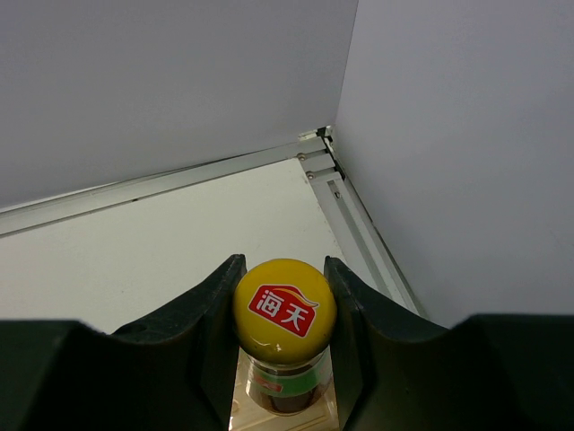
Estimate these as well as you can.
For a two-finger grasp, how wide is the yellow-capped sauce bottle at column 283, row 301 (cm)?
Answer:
around 2.7 cm
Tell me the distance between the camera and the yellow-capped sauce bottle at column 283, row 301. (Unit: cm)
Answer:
around 10.5 cm
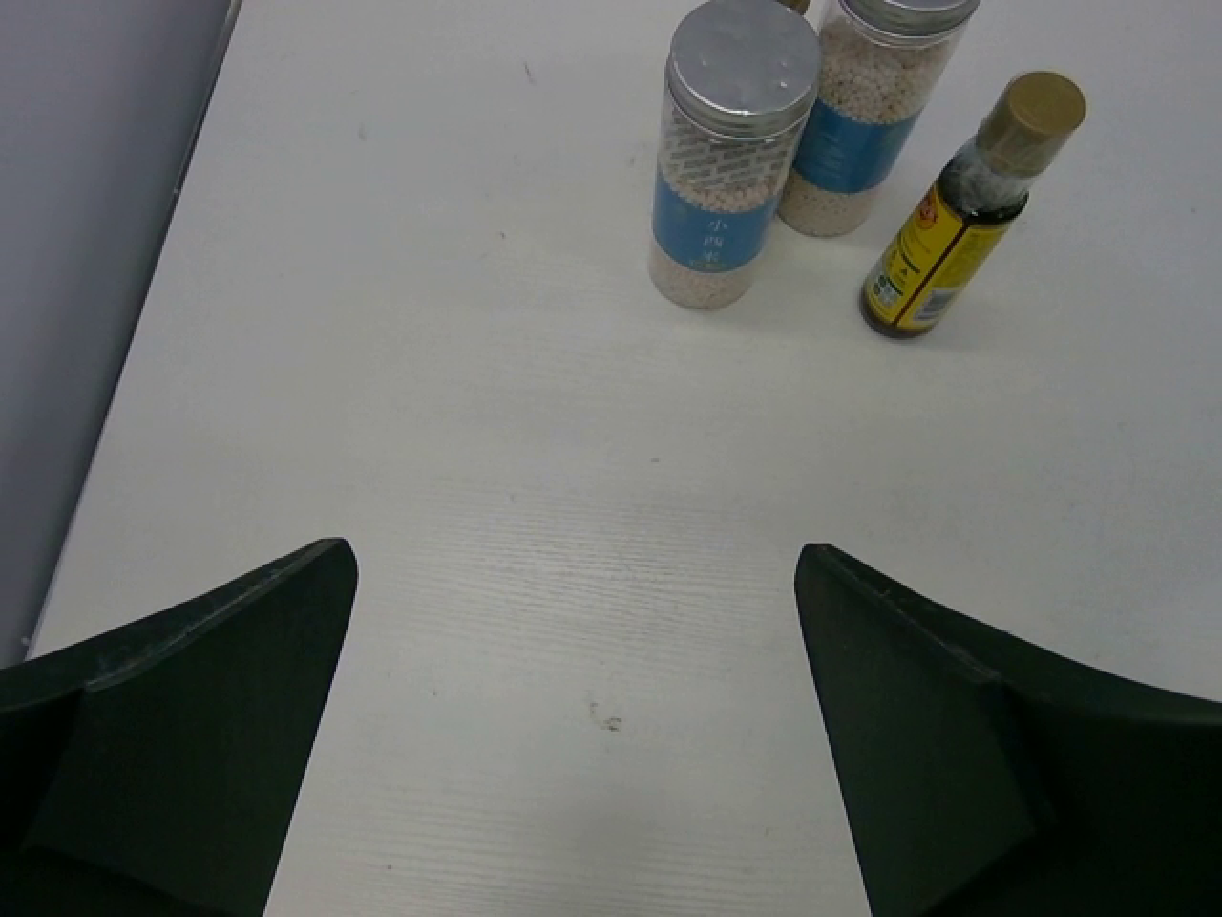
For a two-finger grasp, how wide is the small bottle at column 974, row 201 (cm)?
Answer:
around 3.6 cm
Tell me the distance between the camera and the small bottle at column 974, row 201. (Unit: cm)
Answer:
around 29.3 cm
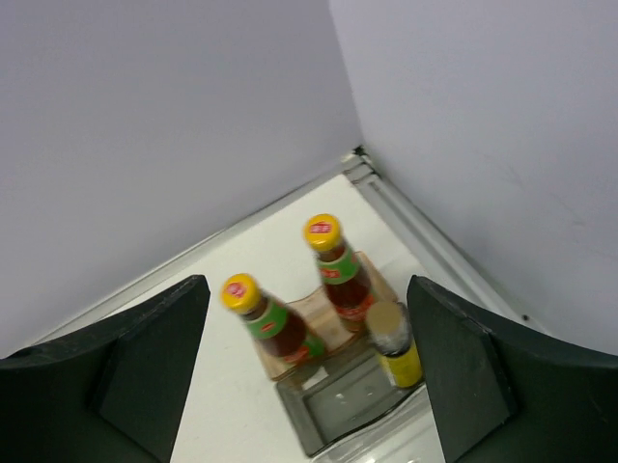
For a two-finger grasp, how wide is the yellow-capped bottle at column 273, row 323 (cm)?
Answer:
around 4.2 cm
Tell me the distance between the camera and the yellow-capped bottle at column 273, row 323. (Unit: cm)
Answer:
around 33.9 cm
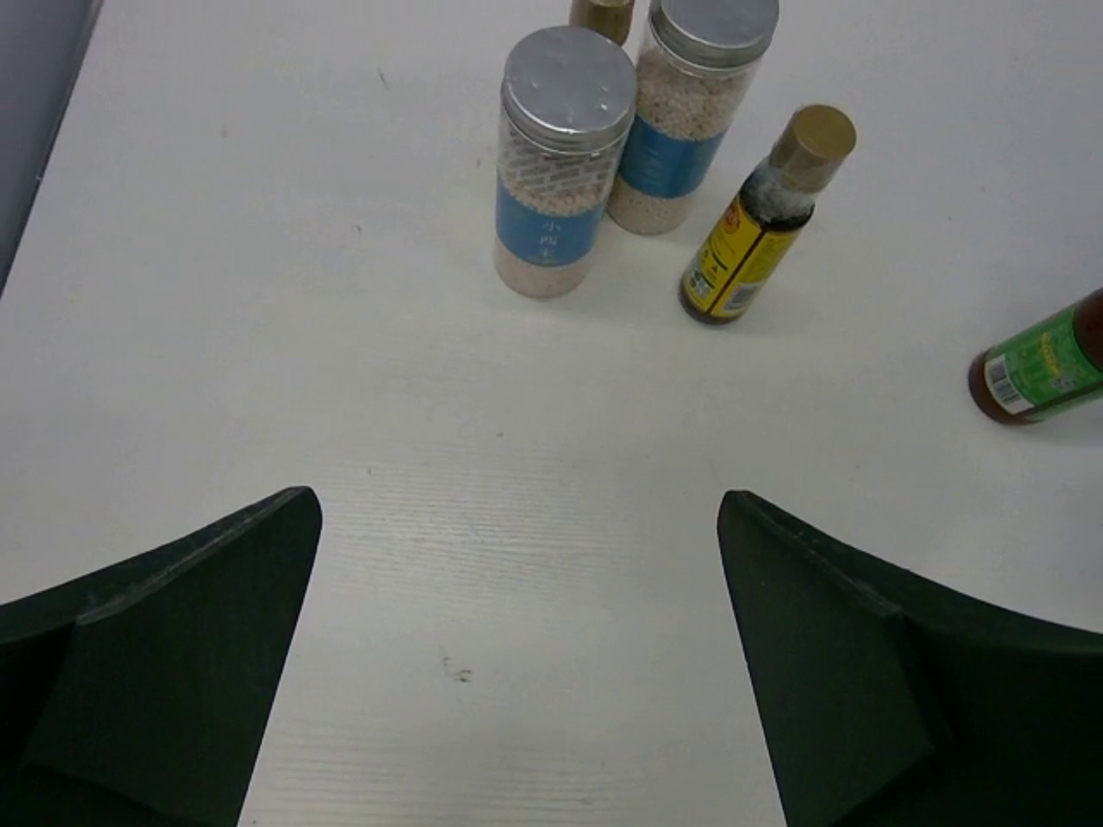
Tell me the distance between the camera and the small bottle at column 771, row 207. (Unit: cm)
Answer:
around 30.7 cm
